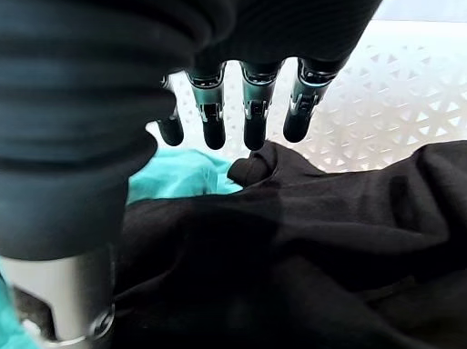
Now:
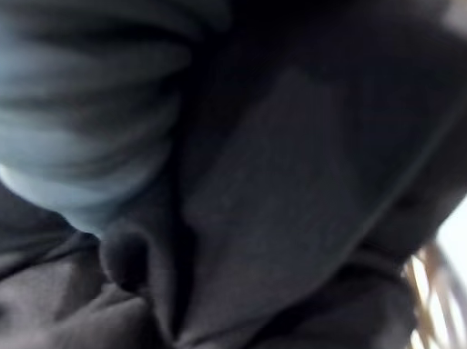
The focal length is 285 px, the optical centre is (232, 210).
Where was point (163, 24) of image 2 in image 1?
on the gripper
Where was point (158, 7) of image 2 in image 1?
on the gripper
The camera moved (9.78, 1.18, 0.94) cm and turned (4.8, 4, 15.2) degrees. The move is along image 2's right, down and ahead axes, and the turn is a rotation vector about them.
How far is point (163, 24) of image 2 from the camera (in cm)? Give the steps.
In image 1: it moves with the camera, so can't triangulate
Depth by eye ≈ 5.2 cm
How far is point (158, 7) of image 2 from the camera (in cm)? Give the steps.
In image 1: it moves with the camera, so can't triangulate
Depth by eye ≈ 5.0 cm
